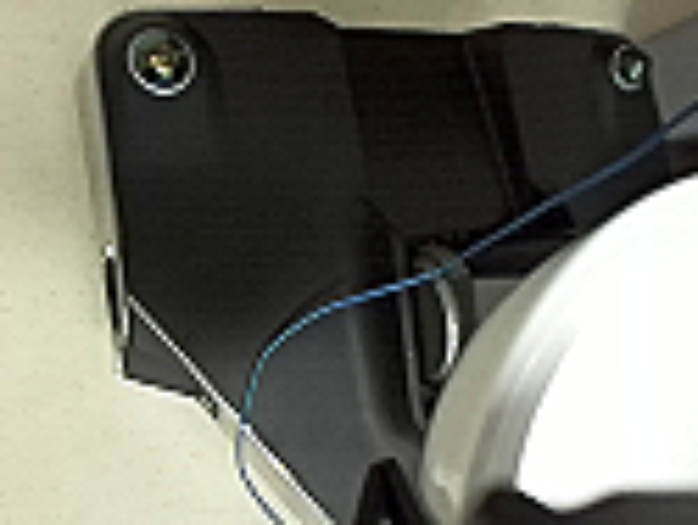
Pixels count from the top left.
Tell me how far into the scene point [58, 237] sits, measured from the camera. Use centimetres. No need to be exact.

roughly 65 cm

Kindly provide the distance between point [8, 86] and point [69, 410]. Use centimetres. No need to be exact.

roughly 43 cm

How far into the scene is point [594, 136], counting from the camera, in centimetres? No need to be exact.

roughly 60 cm

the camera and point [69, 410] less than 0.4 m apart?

no

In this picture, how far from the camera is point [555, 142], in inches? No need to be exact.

roughly 23 in

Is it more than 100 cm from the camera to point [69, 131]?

no

